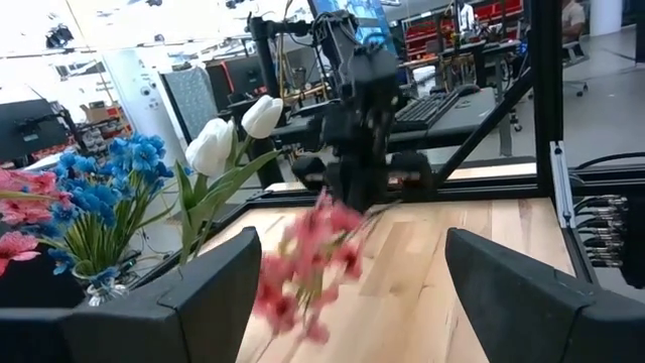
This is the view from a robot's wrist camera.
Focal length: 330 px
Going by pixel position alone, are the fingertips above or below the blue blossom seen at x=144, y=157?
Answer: The fingertips appear below the blue blossom seen at x=144, y=157 in the camera image.
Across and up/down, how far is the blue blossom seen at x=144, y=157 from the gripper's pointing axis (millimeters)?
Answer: Move the gripper 244 millimeters to the left and 55 millimeters down.
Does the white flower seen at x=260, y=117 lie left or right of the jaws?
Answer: Left!
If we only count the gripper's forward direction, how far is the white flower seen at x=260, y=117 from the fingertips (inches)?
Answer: 10 inches ahead.
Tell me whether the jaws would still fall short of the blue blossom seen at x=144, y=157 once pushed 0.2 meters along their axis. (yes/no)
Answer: Yes.
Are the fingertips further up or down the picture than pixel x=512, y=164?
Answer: The fingertips are further down in the picture.
